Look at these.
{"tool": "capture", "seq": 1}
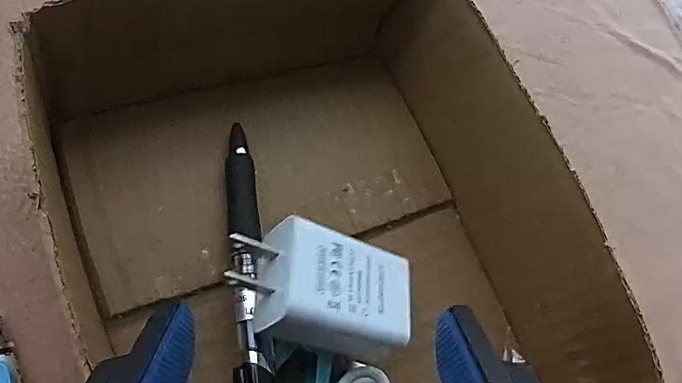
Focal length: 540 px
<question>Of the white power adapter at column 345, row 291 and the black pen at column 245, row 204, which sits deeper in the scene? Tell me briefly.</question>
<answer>The black pen.</answer>
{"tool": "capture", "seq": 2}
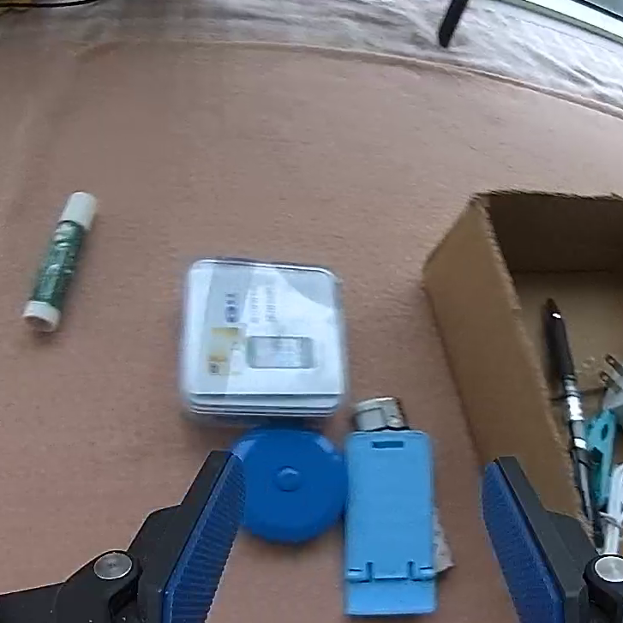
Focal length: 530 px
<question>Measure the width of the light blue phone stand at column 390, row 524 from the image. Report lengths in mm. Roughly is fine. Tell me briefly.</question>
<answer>Just about 36 mm.</answer>
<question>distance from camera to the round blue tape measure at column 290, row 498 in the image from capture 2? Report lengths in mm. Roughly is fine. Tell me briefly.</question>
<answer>Roughly 198 mm.</answer>
